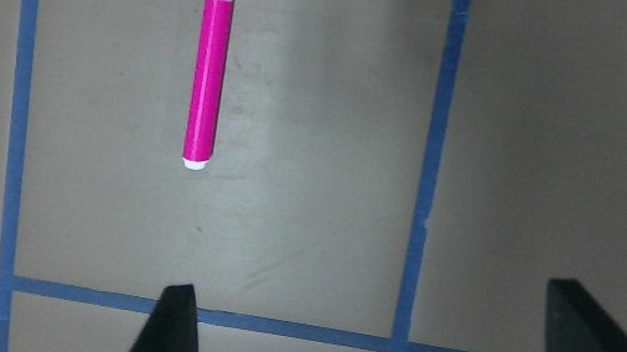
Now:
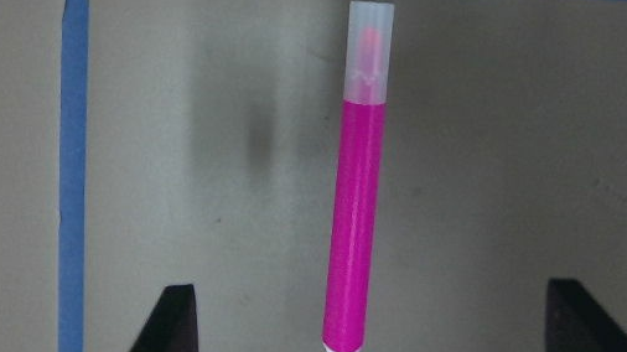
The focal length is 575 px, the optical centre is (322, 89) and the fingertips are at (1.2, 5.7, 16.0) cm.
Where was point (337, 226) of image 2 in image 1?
[196, 77]
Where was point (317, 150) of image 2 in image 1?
[189, 32]
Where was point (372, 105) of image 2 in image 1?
[222, 1]
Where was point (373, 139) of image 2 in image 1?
[222, 22]
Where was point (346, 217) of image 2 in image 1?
[201, 72]
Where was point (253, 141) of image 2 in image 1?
[147, 23]
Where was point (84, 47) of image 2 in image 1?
out of view
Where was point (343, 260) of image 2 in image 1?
[198, 100]
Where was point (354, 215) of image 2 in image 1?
[206, 70]
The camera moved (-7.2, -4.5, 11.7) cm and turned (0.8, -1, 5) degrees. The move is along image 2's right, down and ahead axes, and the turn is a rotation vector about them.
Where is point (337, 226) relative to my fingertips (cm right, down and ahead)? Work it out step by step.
Match in image 1: (196, 77)
Lens distortion: small
With the camera's turn undone = (196, 77) rotated by (-0.8, 1, -5) degrees = (206, 96)
Disparity in x = 206 - 337 = -131 px
Pixels from centre = 206 - 322 = -116 px
Depth = (focal length × move right - pixels from centre × move ahead) / disparity = (575 × (-7.2) - (-116) × 11.7) / (-131) = (-4140 - (-1357.2)) / (-131) = -2782.8 / (-131) = 21.2 cm
Right of the camera = (x - centre x) × depth / focal length = (337 - 322) × 21.2 / 575 = 0.6 cm
Down from the camera = (y - centre y) × depth / focal length = (226 - 89) × 21.2 / 575 = 5.1 cm
Offset = (right, down, depth) - fingertips = (0.6, 5.1, 21.2) - (1.2, 5.7, 16.0) = (-0.6, -0.6, 5.2) cm
Between the fingers? no
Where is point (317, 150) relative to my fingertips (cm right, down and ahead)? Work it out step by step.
Match in image 1: (189, 32)
Lens distortion: small
With the camera's turn undone = (189, 32) rotated by (-0.8, 1, -5) degrees = (196, 52)
Disparity in x = 196 - 317 = -121 px
Pixels from centre = 196 - 322 = -126 px
Depth = (focal length × move right - pixels from centre × move ahead) / disparity = (575 × (-7.2) - (-126) × 11.7) / (-121) = (-4140 - (-1474.2)) / (-121) = -2665.8 / (-121) = 22.0 cm
Right of the camera = (x - centre x) × depth / focal length = (317 - 322) × 22.0 / 575 = -0.2 cm
Down from the camera = (y - centre y) × depth / focal length = (150 - 89) × 22.0 / 575 = 2.3 cm
Offset = (right, down, depth) - fingertips = (-0.2, 2.3, 22.0) - (1.2, 5.7, 16.0) = (-1.4, -3.4, 6.0) cm
Between the fingers? no
